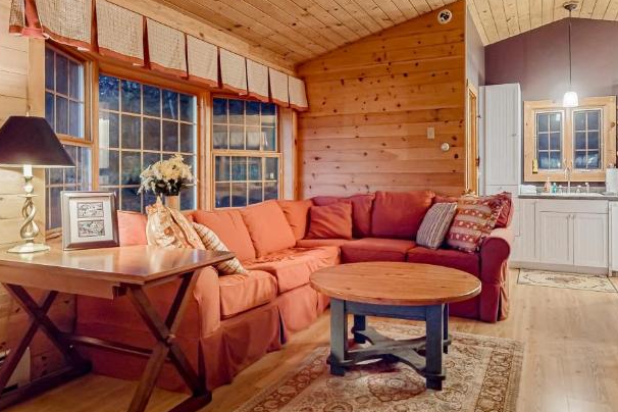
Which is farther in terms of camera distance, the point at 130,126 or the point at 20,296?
the point at 130,126

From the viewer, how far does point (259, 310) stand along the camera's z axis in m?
2.99

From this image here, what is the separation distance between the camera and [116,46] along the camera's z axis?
3073 mm

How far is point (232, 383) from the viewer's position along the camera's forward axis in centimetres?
265

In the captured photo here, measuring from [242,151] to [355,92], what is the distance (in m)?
1.47

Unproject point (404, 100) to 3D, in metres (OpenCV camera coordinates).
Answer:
(1.03, -1.15, 5.11)

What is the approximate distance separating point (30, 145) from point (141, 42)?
1.38 m

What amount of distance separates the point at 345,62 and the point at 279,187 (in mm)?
1590

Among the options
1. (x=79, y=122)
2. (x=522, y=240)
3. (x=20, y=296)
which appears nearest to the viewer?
(x=20, y=296)

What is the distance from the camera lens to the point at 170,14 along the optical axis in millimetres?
3604

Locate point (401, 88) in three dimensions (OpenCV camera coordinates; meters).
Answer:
(1.00, -1.28, 5.12)

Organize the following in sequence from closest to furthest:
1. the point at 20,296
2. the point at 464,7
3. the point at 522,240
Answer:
the point at 20,296, the point at 464,7, the point at 522,240

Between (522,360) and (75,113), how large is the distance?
128 inches

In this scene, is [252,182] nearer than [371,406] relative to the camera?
No

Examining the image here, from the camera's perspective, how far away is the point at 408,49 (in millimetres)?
5053

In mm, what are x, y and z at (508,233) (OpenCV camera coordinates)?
(1675, 219, 4047)

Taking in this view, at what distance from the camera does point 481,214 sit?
3.94 metres

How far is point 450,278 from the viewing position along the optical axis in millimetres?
2733

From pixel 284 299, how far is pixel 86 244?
4.33ft

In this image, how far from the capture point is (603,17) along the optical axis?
5.53m

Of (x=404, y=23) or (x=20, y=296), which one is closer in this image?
(x=20, y=296)

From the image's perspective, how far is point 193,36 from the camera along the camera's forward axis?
151 inches

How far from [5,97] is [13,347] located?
1318 mm
